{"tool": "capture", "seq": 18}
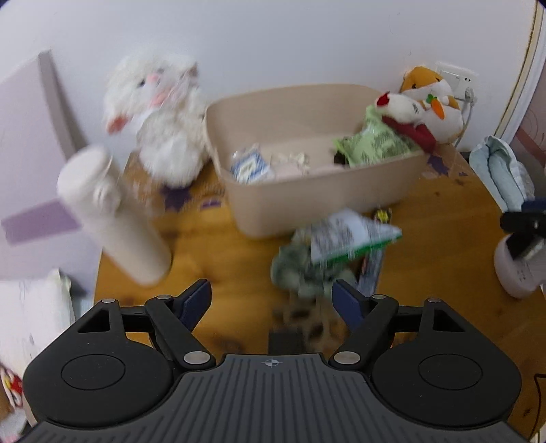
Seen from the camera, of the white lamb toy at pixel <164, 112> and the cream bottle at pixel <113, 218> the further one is the white lamb toy.
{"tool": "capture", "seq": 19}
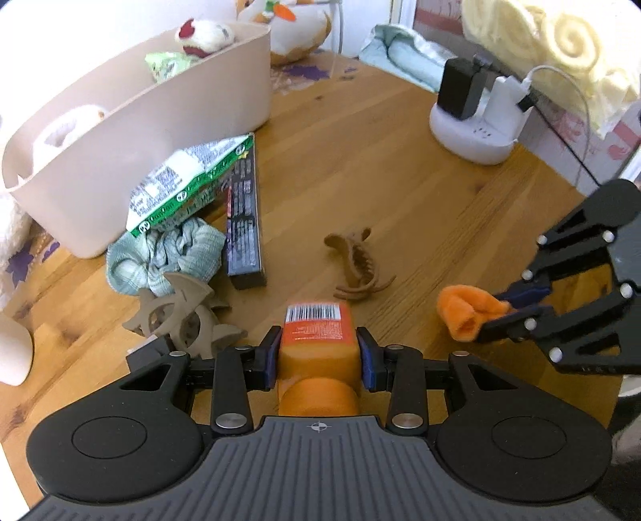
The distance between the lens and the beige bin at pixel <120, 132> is 159 millimetres.
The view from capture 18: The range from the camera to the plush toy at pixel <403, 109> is 260 millimetres.
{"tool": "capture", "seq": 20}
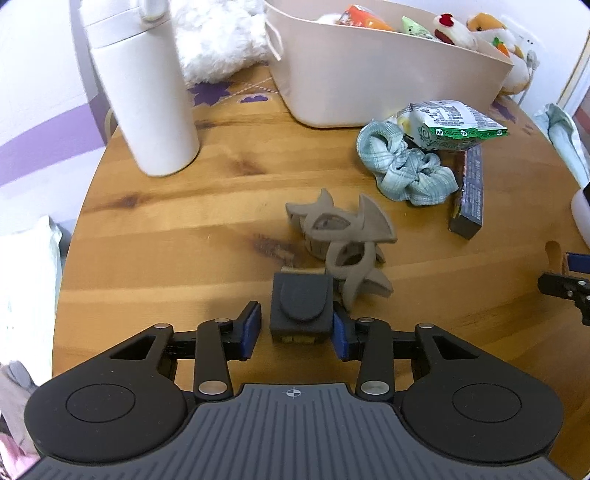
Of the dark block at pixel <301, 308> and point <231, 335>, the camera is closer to point <231, 335>.
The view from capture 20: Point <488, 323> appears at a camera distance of 166 millimetres.
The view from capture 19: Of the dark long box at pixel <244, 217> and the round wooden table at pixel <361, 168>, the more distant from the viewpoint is the round wooden table.
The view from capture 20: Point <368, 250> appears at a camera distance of 157 millimetres.
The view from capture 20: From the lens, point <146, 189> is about 216 millimetres away.
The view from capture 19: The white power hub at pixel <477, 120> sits 287 millimetres from the camera.
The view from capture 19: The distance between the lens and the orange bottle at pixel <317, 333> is 124 millimetres.
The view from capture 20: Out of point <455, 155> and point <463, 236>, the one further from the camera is point <455, 155>.
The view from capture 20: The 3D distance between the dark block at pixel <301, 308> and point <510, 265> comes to 200 millimetres.
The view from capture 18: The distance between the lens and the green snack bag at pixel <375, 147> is 298 millimetres.
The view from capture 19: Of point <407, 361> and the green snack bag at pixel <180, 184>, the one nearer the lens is point <407, 361>.
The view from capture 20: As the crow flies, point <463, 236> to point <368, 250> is 108 millimetres.
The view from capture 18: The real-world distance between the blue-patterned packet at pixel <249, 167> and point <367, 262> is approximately 182 millimetres.
